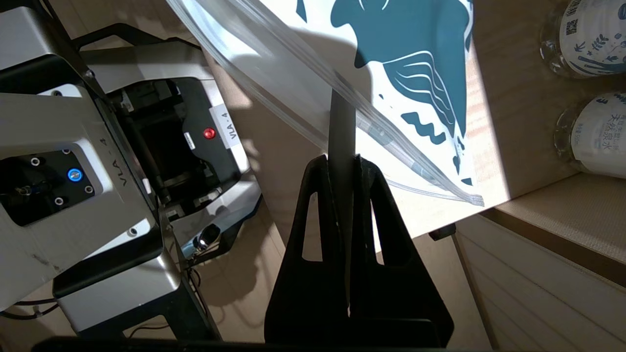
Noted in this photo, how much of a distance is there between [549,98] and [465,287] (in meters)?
1.20

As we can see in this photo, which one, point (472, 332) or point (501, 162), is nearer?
point (501, 162)

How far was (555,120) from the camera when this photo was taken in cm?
28.7

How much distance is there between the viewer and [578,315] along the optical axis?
0.66 metres

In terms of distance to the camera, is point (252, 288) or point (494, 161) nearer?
point (494, 161)

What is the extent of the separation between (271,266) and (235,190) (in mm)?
455

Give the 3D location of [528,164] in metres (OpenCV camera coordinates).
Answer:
(0.199, -0.010, 0.293)

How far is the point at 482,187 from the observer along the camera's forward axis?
292mm

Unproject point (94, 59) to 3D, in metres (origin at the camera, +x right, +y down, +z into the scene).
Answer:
(-0.523, -0.275, 0.742)

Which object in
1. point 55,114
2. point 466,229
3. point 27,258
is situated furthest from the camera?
point 466,229

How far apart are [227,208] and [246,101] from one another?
60.9cm

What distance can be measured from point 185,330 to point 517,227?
43.4cm

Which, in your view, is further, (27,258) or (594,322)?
(594,322)

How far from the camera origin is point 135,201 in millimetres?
404

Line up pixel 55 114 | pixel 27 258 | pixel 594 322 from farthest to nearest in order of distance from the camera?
pixel 594 322
pixel 55 114
pixel 27 258

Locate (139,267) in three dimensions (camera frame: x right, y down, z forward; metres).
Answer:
(-0.233, 0.122, 0.416)

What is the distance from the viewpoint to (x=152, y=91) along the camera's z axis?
0.80 metres

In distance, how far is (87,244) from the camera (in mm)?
285

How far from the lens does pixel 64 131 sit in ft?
1.05

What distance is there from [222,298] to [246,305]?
0.303ft

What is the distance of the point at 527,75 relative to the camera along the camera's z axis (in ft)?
0.90

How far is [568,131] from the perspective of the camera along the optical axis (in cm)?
27.2

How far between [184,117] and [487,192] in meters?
0.74
